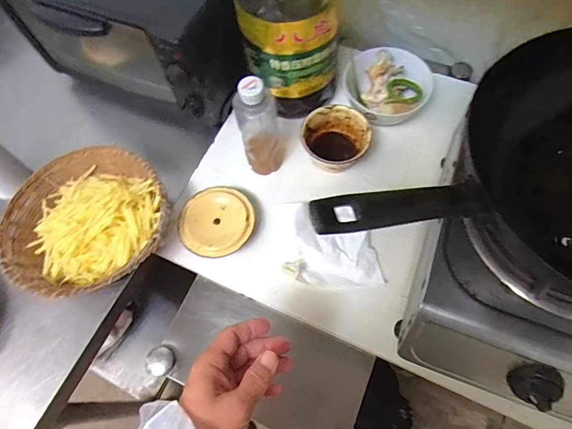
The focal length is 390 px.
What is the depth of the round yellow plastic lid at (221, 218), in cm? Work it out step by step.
Edges: (177, 223), (255, 223)
True size ≈ 11.6 cm
Size in the image = 255 - 177 = 78 px
Distance from the camera = focal length × true size / size in the image = 390 × 11.6 / 78 = 58.0 cm
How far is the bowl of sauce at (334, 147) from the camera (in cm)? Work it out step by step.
Edges: (300, 136), (372, 136)
True size ≈ 11.6 cm
Size in the image = 372 - 300 = 72 px
Distance from the camera = focal length × true size / size in the image = 390 × 11.6 / 72 = 62.8 cm
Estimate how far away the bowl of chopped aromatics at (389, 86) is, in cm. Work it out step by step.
Edges: (345, 84), (434, 84)
True size ≈ 14.7 cm
Size in the image = 434 - 345 = 89 px
Distance from the camera = focal length × true size / size in the image = 390 × 14.7 / 89 = 64.4 cm
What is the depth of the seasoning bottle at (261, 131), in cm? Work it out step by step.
Edges: (246, 76), (272, 172)
True size ≈ 14.5 cm
Size in the image = √((272 - 246)² + (172 - 76)²) = 99 px
Distance from the camera = focal length × true size / size in the image = 390 × 14.5 / 99 = 57.1 cm
